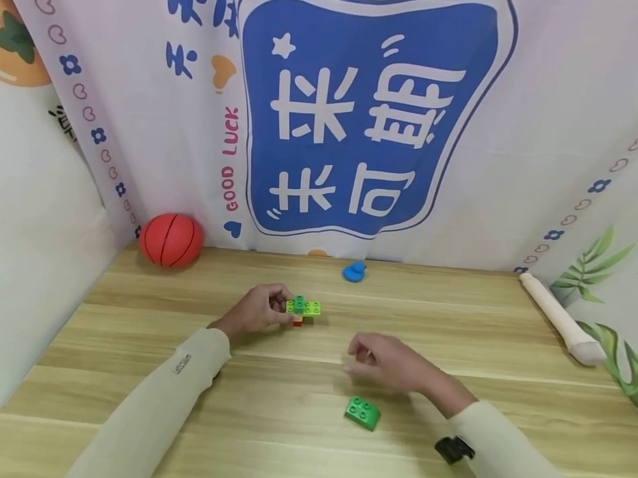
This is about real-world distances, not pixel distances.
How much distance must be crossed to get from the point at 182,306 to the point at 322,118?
1.562 ft

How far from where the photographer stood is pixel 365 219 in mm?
709

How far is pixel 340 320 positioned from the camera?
64.6 centimetres

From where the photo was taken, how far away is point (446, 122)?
55.9cm

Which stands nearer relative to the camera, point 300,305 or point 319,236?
point 300,305

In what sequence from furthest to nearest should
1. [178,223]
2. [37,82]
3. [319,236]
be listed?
1. [319,236]
2. [178,223]
3. [37,82]

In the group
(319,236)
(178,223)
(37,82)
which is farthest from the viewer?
(319,236)

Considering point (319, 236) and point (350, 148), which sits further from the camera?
point (319, 236)

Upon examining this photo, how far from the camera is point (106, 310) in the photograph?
59.6cm

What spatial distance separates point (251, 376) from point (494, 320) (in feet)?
1.661

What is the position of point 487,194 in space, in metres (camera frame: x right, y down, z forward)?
(0.321, -0.096, 0.656)

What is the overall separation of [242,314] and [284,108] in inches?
14.62

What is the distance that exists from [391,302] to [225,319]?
358 millimetres

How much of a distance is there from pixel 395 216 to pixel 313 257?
0.231m

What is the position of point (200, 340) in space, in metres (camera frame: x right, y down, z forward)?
(-0.168, 0.160, 0.440)

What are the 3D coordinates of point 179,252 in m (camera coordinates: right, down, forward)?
(-0.286, 0.031, 0.636)

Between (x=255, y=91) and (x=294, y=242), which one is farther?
(x=294, y=242)

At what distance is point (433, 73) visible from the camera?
0.487 meters

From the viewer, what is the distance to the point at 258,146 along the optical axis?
22.06 inches

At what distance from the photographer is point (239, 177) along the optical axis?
64.8 cm

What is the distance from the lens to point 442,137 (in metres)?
0.582

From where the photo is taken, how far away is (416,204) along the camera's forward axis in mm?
692

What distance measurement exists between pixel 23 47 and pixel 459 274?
93.5 cm
